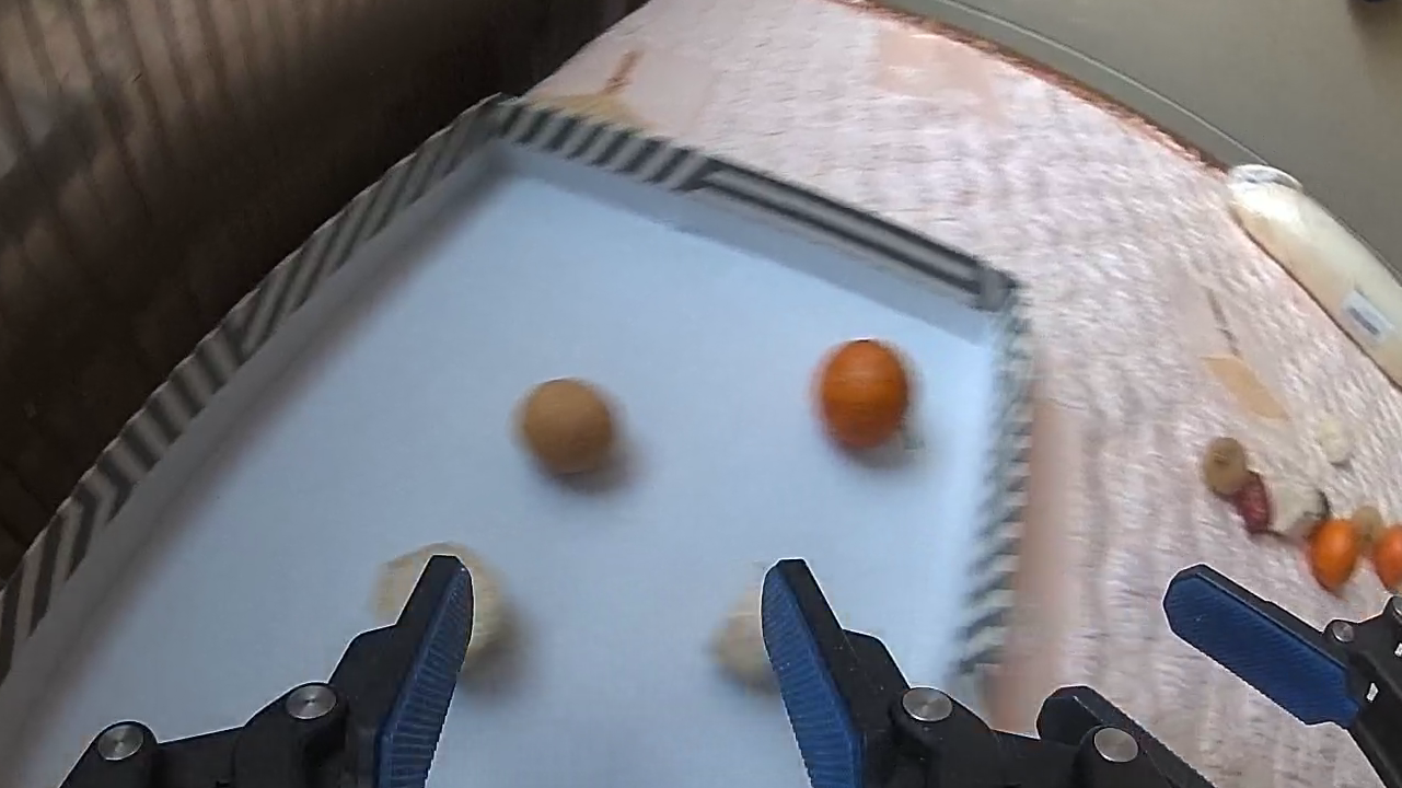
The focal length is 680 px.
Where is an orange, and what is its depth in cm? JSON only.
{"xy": [861, 391], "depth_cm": 18.2}
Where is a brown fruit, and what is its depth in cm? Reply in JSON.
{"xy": [566, 424], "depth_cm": 17.6}
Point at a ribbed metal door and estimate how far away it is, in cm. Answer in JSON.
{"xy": [77, 139], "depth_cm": 19.5}
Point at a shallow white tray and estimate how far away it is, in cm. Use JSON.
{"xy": [624, 314], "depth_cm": 23.2}
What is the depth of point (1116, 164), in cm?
36.6
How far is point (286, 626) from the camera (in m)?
0.159
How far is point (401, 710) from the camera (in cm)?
7.8
